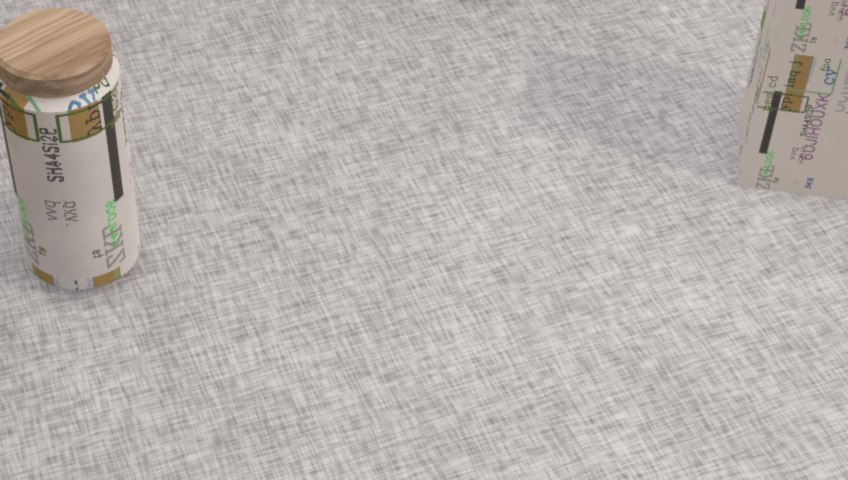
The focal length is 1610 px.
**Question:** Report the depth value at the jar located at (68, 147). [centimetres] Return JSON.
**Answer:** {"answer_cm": 80.3}

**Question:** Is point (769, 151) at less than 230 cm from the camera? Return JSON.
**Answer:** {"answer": true}

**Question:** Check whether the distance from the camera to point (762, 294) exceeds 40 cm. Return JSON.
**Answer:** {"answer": true}

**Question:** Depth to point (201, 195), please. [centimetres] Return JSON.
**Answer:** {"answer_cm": 94.0}

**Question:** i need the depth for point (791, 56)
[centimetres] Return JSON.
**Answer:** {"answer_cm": 89.3}

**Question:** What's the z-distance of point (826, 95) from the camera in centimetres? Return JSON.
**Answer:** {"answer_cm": 90.8}

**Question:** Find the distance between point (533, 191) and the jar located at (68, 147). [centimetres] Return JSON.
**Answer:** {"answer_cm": 28.6}

